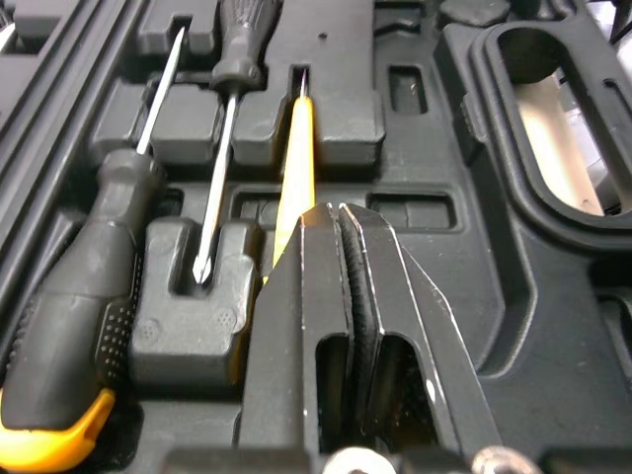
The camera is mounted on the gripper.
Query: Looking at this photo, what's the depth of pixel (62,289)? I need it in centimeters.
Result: Close to 9 cm.
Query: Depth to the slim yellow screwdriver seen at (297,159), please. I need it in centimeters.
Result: Its depth is about 12 cm.
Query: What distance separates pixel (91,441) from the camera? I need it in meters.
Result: Looks like 0.08 m.
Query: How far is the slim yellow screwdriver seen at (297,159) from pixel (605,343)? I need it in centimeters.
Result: That's roughly 9 cm.
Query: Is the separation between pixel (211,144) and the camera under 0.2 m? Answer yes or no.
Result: Yes
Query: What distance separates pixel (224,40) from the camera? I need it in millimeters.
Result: Roughly 146 mm.
